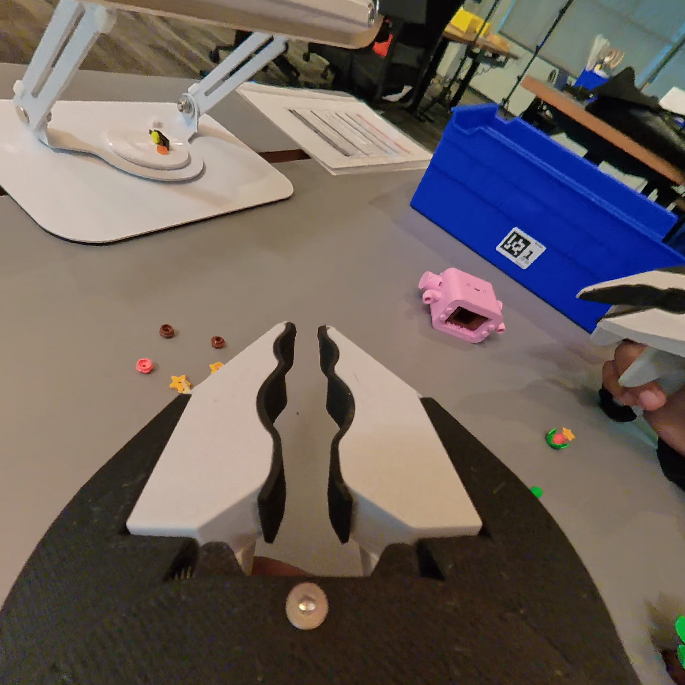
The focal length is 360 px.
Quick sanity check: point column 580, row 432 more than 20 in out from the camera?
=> No.
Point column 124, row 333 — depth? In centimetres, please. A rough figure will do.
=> ~18 cm.
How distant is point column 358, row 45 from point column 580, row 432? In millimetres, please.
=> ~352 mm.
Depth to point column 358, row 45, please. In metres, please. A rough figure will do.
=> ~0.30 m.
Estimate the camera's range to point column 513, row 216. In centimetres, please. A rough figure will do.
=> ~40 cm.
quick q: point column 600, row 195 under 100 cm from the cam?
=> Yes.
